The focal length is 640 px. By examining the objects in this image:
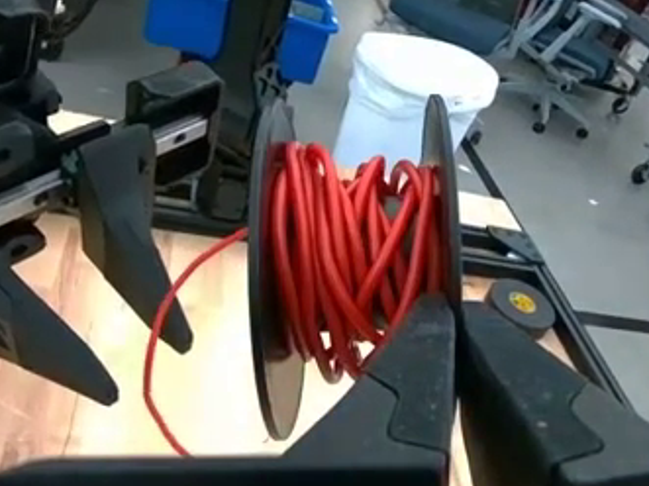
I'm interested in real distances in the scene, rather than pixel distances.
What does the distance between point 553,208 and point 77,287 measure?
2.513 meters

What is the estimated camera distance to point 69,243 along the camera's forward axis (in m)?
0.568

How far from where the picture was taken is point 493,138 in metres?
3.153

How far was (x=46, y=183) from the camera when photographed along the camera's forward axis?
23.0 centimetres

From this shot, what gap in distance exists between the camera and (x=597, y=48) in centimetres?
345.7

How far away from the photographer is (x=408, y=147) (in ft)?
5.966

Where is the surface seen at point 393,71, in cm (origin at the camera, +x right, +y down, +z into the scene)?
(18.8, -46.4, 168.5)

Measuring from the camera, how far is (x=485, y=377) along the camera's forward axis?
8.0 centimetres

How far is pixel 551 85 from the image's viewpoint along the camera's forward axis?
3731 millimetres

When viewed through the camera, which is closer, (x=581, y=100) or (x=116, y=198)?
(x=116, y=198)

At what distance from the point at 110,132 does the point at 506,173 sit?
9.242 ft

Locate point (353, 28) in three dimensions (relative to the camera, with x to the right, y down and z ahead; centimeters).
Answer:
(17.9, -125.7, 365.9)

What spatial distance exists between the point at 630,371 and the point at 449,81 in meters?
1.094

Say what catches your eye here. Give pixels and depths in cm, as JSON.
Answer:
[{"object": "small black reel", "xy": [355, 259], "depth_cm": 12.0}]

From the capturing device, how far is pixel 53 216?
23.07 inches

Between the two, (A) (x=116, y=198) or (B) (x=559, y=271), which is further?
(B) (x=559, y=271)

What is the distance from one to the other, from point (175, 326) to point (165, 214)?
420 millimetres

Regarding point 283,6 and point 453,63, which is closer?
point 283,6
